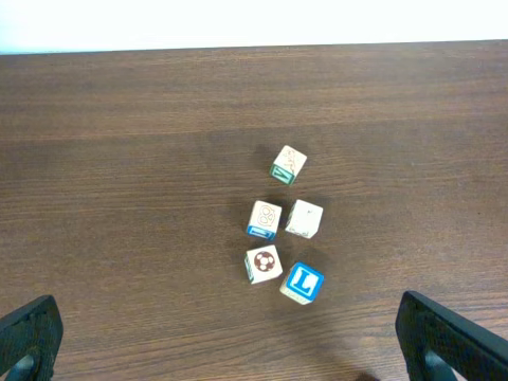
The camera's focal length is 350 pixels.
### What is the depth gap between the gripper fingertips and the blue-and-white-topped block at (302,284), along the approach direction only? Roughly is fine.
Roughly 20 centimetres.

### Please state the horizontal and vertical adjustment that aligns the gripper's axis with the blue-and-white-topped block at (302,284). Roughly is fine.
Right: 7 centimetres, then down: 16 centimetres.

